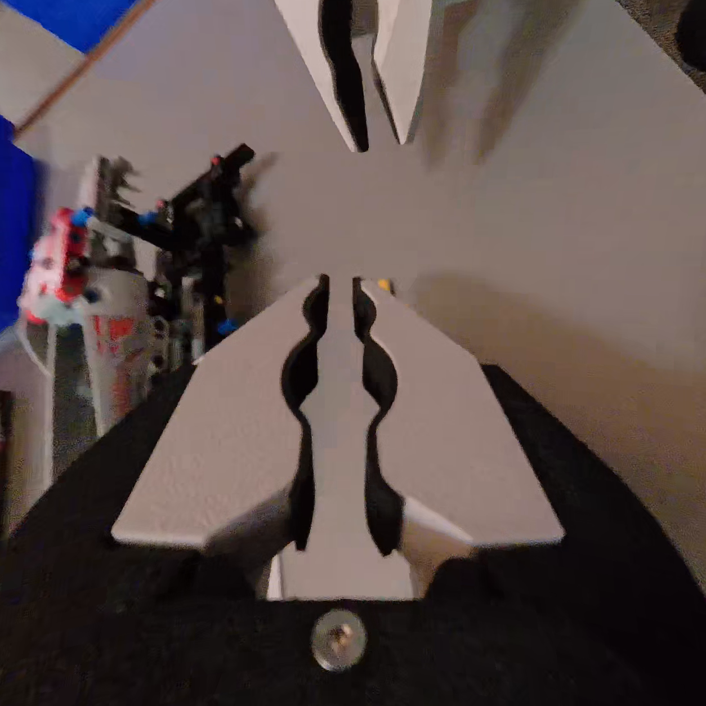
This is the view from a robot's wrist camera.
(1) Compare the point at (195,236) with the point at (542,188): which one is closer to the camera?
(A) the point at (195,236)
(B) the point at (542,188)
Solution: B
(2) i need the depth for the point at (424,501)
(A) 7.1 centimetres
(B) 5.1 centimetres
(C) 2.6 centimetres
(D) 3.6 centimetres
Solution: A
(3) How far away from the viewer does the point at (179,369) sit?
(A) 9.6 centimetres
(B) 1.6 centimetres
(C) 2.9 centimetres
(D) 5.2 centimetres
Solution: A
